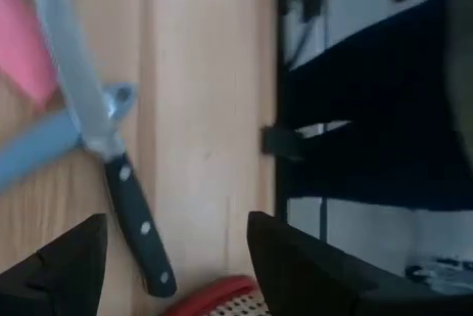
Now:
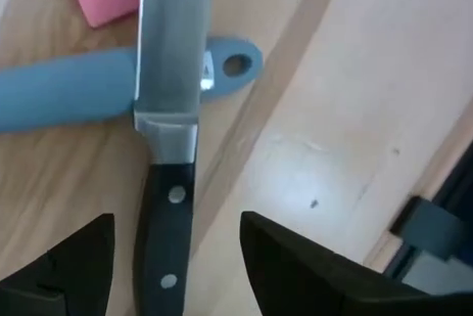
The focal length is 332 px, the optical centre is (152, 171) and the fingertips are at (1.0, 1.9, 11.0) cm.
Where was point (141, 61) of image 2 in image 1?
[75, 110]
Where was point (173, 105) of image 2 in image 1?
[102, 125]
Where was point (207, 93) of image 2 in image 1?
[115, 116]
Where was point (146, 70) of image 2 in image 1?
[79, 113]
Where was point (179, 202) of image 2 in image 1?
[130, 175]
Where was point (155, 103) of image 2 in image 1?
[92, 127]
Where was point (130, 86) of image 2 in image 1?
[72, 128]
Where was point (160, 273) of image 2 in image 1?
[141, 222]
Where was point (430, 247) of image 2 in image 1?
[289, 153]
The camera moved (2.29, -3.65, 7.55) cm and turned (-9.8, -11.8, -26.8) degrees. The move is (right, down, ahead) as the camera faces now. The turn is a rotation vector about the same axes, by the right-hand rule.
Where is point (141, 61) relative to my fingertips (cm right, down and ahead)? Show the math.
Match in image 1: (75, 110)
Lens distortion: small
With the camera's turn undone = (75, 110) rotated by (9.8, 11.8, 26.8) degrees = (190, 38)
Shift in x = 190 - 141 = 49 px
Pixels from centre = 190 - 152 = 38 px
Depth = (focal length · move right - pixels from centre · move ahead) / shift = (332 · 2.29 - 38 · 7.55) / 49 = (760.28 - 286.9) / 49 = 473.38 / 49 = 9.7 cm
Right of the camera = (x - centre x) · depth / focal length = (141 - 152) · 9.7 / 332 = -0.3 cm
Down from the camera = (y - centre y) · depth / focal length = (61 - 171) · 9.7 / 332 = -3.2 cm
Offset = (right, down, depth) - fingertips = (-0.3, -3.2, 9.7) - (1.0, 1.9, 11.0) = (-1.3, -5.1, -1.3) cm
Between the fingers? no
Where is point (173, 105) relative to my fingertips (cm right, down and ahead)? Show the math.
Match in image 1: (102, 125)
Lens distortion: small
With the camera's turn undone = (102, 125) rotated by (9.8, 11.8, 26.8) degrees = (208, 65)
Shift in y = 65 - 105 = -40 px
Pixels from centre = 65 - 171 = -106 px
Depth = (focal length · move down - pixels from centre · move ahead) / shift = (332 · (-3.65) - (-106) · 7.55) / (-40) = (-1211.8 - (-800.3)) / (-40) = -411.5 / (-40) = 10.3 cm
Right of the camera = (x - centre x) · depth / focal length = (173 - 152) · 10.3 / 332 = 0.7 cm
Down from the camera = (y - centre y) · depth / focal length = (105 - 171) · 10.3 / 332 = -2.0 cm
Offset = (right, down, depth) - fingertips = (0.7, -2.0, 10.3) - (1.0, 1.9, 11.0) = (-0.3, -3.9, -0.7) cm
Between the fingers? no
